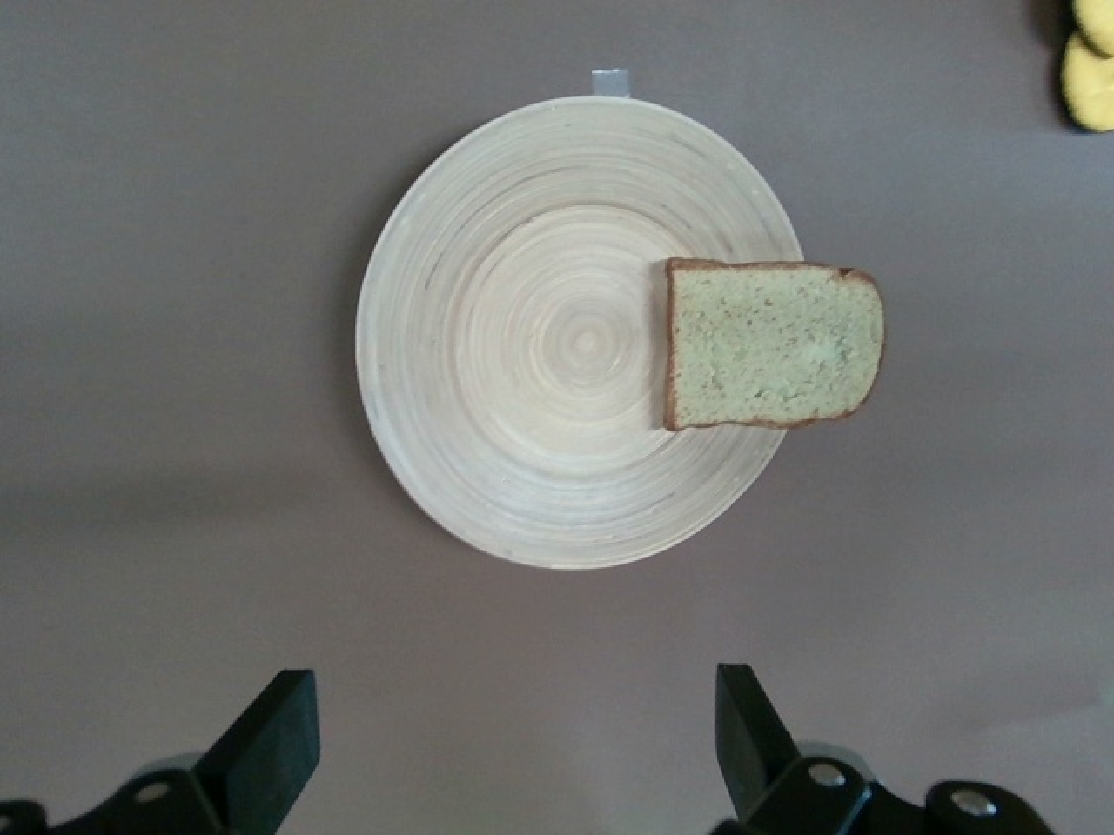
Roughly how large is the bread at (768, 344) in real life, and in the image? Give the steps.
Physical size ≈ 14.0 cm
Edge pixels: (670, 343), (884, 346)
Size in pixels = √((884 - 670)² + (346 - 343)²) = 214 px
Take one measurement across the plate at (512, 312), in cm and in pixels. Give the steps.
Physical size ≈ 29.8 cm
Edge pixels: (551, 566), (597, 96)
Size in pixels = √((597 - 551)² + (566 - 96)²) = 472 px
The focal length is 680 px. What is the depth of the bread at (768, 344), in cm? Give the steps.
Distance from the camera = focal length × physical size / size in pixels = 680 × 14.0 / 214 = 44.5 cm
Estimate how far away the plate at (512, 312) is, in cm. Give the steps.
Distance from the camera = focal length × physical size / size in pixels = 680 × 29.8 / 472 = 42.9 cm
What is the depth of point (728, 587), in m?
0.557
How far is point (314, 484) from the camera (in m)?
0.443
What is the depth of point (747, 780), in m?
0.122
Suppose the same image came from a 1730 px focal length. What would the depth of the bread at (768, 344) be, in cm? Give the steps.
Distance from the camera = focal length × physical size / size in pixels = 1730 × 14.0 / 214 = 113.2 cm
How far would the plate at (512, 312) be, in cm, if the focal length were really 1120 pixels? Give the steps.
Distance from the camera = focal length × physical size / size in pixels = 1120 × 29.8 / 472 = 70.7 cm
